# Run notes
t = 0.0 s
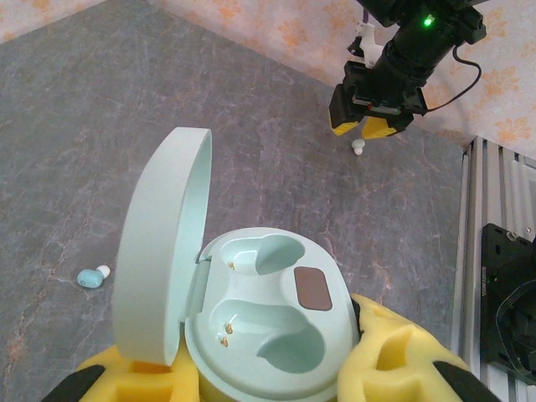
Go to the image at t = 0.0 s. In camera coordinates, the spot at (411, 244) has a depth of 41.7 centimetres.
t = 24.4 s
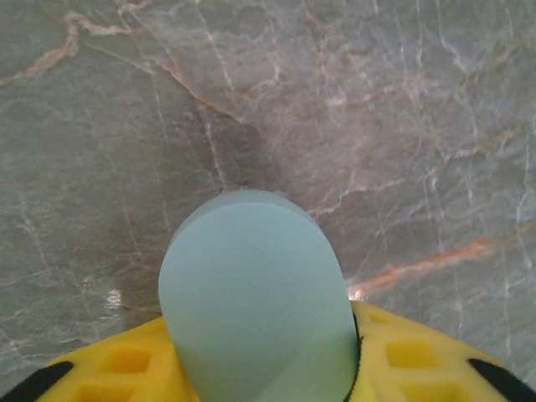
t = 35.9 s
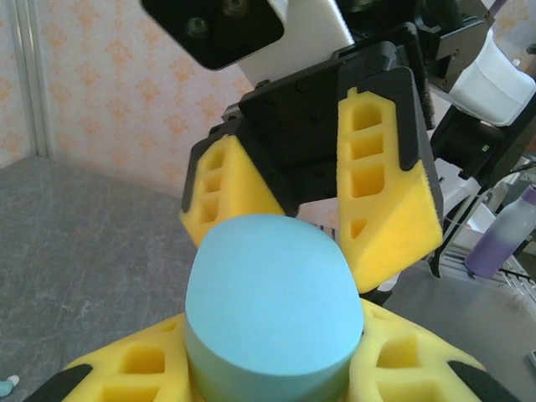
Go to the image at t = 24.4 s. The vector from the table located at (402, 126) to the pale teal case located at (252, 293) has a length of 6.5 centimetres.
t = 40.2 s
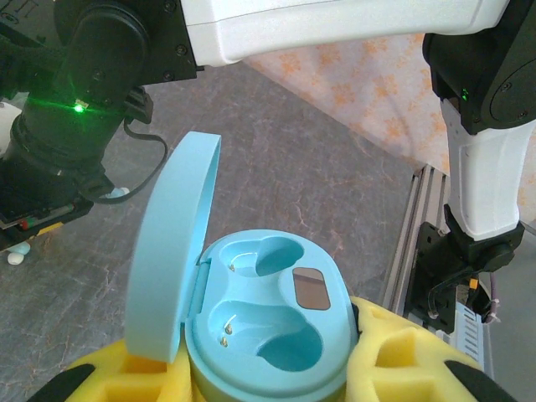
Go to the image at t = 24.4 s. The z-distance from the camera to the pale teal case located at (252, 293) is 6.9 centimetres.
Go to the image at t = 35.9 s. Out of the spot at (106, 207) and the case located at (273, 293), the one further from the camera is the spot at (106, 207).
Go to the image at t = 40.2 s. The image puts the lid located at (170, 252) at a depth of 5.7 centimetres.
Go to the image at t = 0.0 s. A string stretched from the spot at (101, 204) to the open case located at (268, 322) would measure 33.4 centimetres.
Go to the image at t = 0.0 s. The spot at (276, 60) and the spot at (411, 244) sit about 45.1 centimetres from each other.
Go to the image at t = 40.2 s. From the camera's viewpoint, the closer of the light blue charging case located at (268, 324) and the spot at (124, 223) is the light blue charging case located at (268, 324).
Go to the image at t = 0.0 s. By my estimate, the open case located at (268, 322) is 7.7 centimetres from the camera.
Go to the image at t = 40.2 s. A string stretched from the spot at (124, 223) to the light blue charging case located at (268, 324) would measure 34.4 centimetres.
